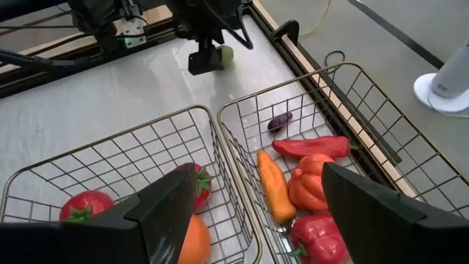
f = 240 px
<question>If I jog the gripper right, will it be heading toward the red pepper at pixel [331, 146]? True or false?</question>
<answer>True</answer>
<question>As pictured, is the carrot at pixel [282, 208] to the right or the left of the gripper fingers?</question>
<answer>Right</answer>
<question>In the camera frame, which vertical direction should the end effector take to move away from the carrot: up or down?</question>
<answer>Up</answer>
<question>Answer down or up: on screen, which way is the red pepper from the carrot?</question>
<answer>Up</answer>
